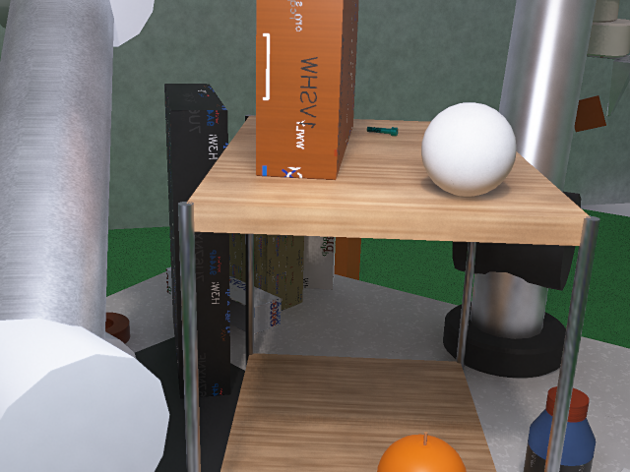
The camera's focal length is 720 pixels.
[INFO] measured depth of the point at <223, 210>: 16 in
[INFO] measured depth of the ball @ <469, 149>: 16 in
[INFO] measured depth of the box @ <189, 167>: 26 in
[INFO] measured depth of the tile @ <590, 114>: 47 in
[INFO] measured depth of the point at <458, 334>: 32 in
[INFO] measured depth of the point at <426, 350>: 33 in
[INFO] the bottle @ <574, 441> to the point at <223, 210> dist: 13 in
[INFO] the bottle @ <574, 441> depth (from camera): 21 in
